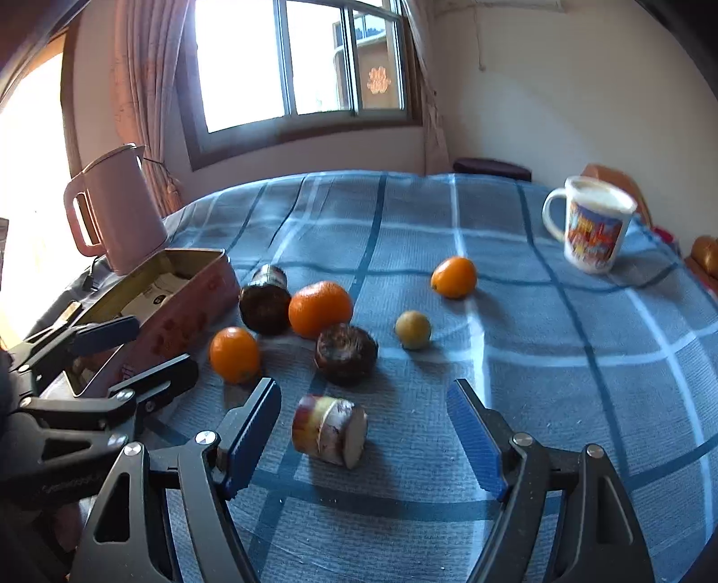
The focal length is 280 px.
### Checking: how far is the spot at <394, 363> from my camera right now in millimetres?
Approximately 182 mm.

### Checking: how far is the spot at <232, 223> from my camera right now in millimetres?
Approximately 400 mm.

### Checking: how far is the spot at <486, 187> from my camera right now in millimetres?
Approximately 337 mm.

